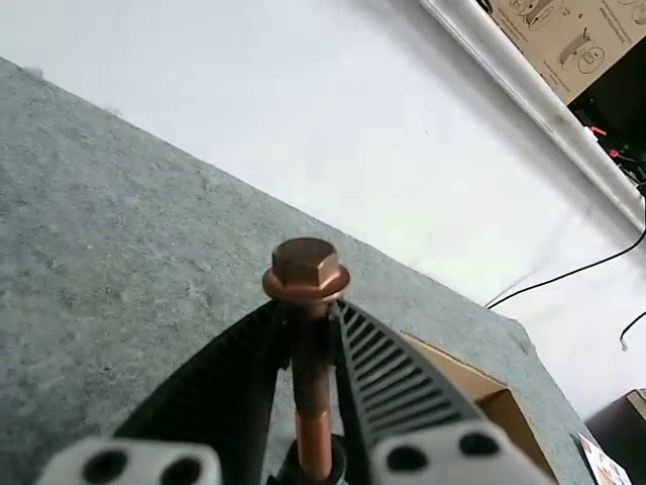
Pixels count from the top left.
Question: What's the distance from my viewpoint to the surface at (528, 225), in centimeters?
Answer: 66.5 cm

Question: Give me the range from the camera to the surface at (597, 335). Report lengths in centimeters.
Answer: 91.9 cm

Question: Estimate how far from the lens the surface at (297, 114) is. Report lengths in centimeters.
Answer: 46.4 cm

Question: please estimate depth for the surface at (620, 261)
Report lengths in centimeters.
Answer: 77.1 cm

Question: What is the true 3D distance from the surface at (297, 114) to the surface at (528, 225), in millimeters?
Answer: 397 mm

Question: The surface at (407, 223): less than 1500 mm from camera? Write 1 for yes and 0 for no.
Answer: 1

